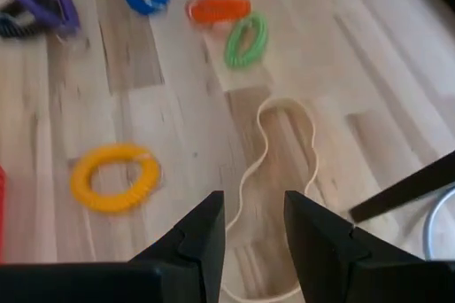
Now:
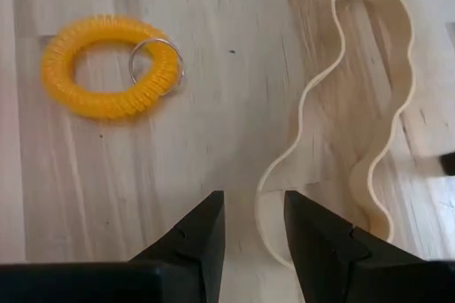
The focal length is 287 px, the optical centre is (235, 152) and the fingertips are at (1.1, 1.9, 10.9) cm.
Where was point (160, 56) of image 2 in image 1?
[146, 165]
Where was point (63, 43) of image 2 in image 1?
[83, 163]
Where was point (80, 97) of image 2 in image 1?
[95, 200]
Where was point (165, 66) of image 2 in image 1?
[149, 172]
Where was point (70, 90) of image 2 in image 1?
[88, 195]
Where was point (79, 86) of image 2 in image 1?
[93, 191]
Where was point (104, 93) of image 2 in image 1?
[111, 195]
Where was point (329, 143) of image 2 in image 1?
[267, 209]
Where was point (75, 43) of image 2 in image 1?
[91, 162]
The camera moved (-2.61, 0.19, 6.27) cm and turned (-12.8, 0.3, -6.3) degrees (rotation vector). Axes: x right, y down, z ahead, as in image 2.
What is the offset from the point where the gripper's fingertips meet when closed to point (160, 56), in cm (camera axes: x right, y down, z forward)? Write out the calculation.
Match in image 1: (146, 165)
Lens distortion: small
Corrected for the turn = (146, 165) rotated by (12.8, -0.3, 6.3) degrees = (145, 90)
Shift in y = 90 - 56 = 34 px
Pixels from centre = 90 - 152 = -62 px
Depth = (focal length * move down - pixels from centre * move ahead) / shift = (287 * 0.19 - (-62) * 6.27) / 34 = (54.53 - (-388.74)) / 34 = 443.27 / 34 = 13.0 cm
Right of the camera = (x - centre x) * depth / focal length = (160 - 235) * 13.0 / 287 = -3.4 cm
Down from the camera = (y - centre y) * depth / focal length = (56 - 152) * 13.0 / 287 = -4.3 cm
Offset = (right, down, depth) - fingertips = (-3.4, -4.3, 13.0) - (1.1, 1.9, 10.9) = (-4.5, -6.2, 2.1) cm
If I closed now, would that point be between the fingertips? no
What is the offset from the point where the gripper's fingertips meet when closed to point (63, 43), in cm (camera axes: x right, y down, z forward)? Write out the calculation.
Match in image 1: (83, 163)
Lens distortion: small
Corrected for the turn = (83, 163) rotated by (12.8, -0.3, 6.3) degrees = (81, 81)
Shift in y = 81 - 43 = 38 px
Pixels from centre = 81 - 152 = -71 px
Depth = (focal length * move down - pixels from centre * move ahead) / shift = (287 * 0.19 - (-71) * 6.27) / 38 = (54.53 - (-445.17)) / 38 = 499.7 / 38 = 13.2 cm
Right of the camera = (x - centre x) * depth / focal length = (63 - 235) * 13.2 / 287 = -7.9 cm
Down from the camera = (y - centre y) * depth / focal length = (43 - 152) * 13.2 / 287 = -5.0 cm
Offset = (right, down, depth) - fingertips = (-7.9, -5.0, 13.2) - (1.1, 1.9, 10.9) = (-9.0, -6.9, 2.3) cm
If I closed now, would that point be between the fingertips? no
